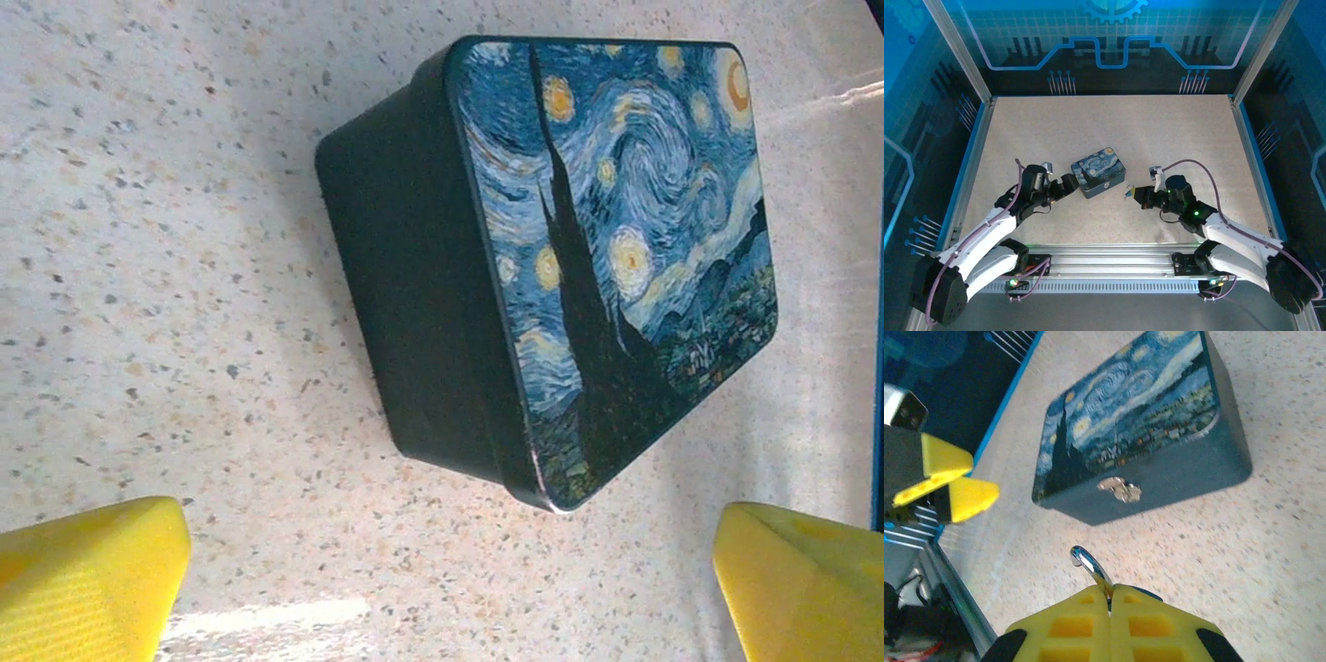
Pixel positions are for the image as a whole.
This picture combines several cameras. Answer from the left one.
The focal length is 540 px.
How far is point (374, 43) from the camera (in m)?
0.198
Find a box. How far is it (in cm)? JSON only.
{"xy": [552, 261], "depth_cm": 14.6}
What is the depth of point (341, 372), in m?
0.189
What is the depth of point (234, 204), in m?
0.166
